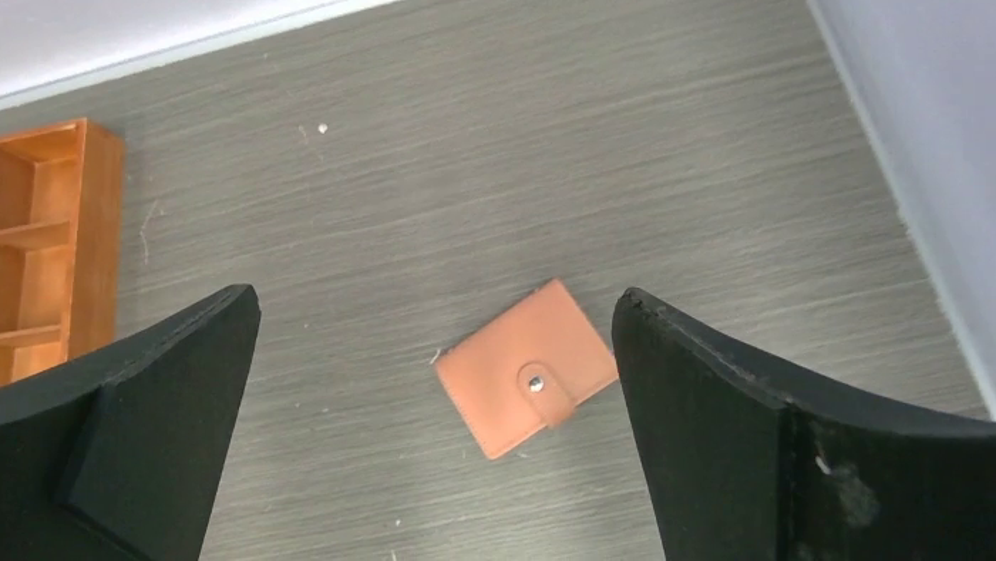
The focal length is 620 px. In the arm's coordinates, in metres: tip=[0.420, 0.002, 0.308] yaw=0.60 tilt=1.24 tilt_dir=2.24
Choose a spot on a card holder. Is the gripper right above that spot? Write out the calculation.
Card holder: at (531, 365)
Going straight down, the gripper lands at: (516, 398)
Error right in the image ≈ 0.011 m
Error up in the image ≈ 0.021 m
Image right, in the arm's axes = (cos(yaw), sin(yaw)) = (cos(0.60), sin(0.60)) = (0.825, 0.565)
Image up, in the arm's axes = (-sin(yaw), cos(yaw)) = (-0.565, 0.825)
Move = error right × image right + error up × image up = 0.011 × (0.825, 0.565) + 0.021 × (-0.565, 0.825) = (-0.003, 0.024) m
New position = tip + move = (0.420, 0.002) + (-0.003, 0.024) = (0.417, 0.026) m
Distance to move = √((-0.003)² + 0.024²) = 0.024 m
Lined up (within 0.02 m)? 0.024 ≥ 0.02, so no
